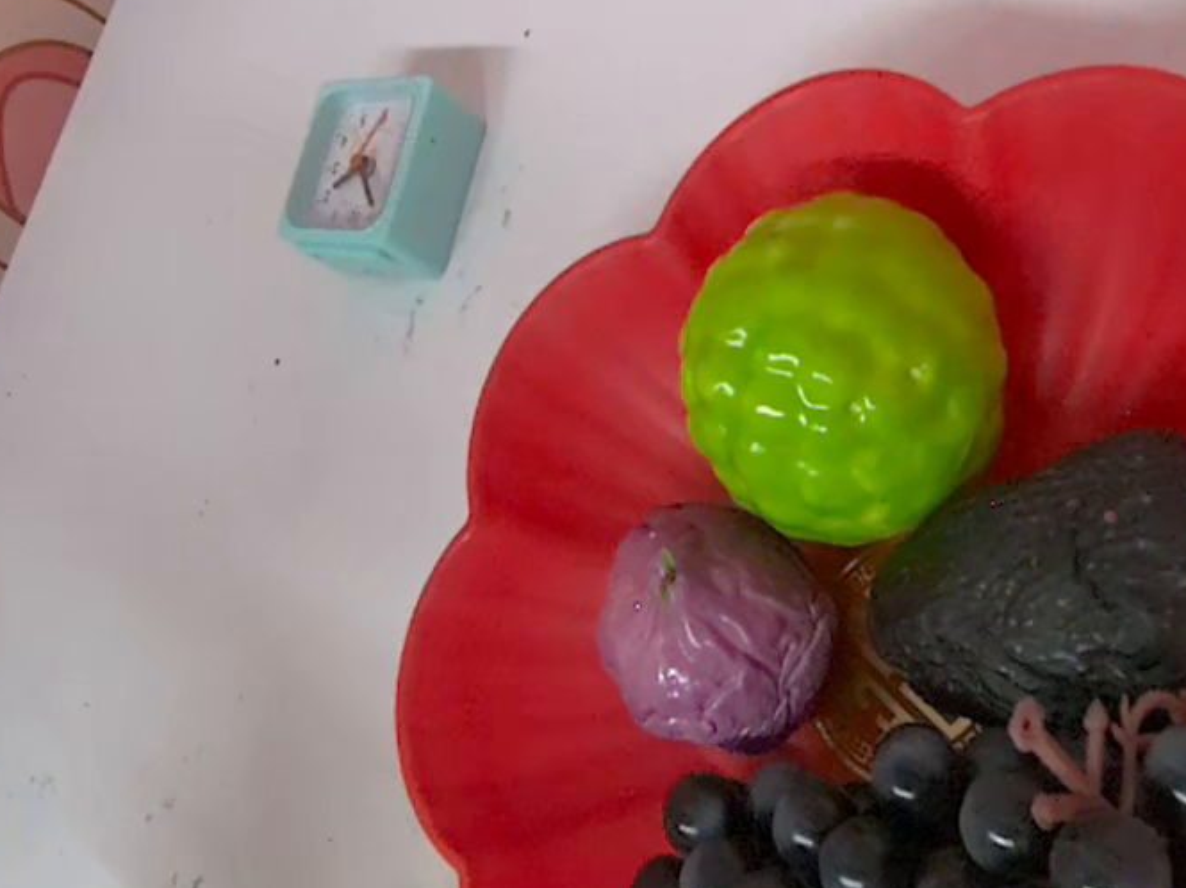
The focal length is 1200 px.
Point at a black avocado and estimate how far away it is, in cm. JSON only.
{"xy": [1108, 576], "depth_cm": 23.5}
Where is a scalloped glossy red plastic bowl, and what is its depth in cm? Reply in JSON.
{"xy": [1108, 191], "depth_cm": 27.3}
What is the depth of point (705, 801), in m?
0.27
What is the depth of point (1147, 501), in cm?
23.8
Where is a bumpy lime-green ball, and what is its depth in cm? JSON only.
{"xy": [846, 353], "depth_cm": 26.3}
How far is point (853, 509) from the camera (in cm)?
27.5
